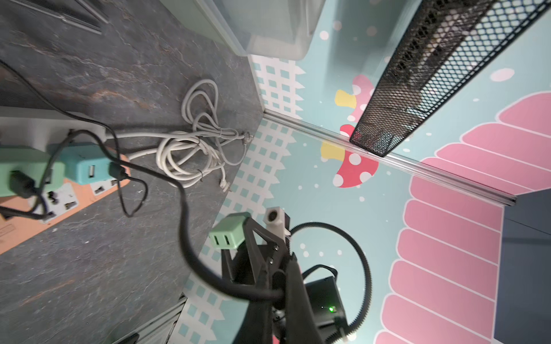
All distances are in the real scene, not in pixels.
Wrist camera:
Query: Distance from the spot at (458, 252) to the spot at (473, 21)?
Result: 0.755 m.
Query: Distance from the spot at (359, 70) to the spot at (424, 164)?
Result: 0.467 m.
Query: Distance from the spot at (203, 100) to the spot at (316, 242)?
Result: 0.567 m.
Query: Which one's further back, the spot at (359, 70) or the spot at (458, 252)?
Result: The spot at (458, 252).
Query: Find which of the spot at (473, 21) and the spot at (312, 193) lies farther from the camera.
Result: The spot at (312, 193).
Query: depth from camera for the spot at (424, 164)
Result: 0.716 m.
